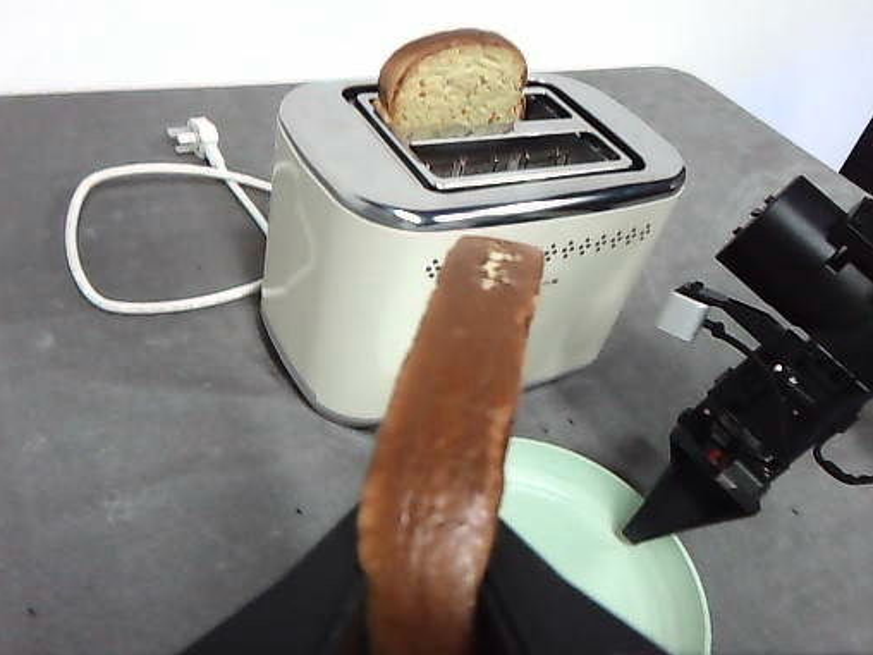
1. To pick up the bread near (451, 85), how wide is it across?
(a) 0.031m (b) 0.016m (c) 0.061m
(c)
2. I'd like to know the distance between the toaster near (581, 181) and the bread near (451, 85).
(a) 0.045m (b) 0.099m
(b)
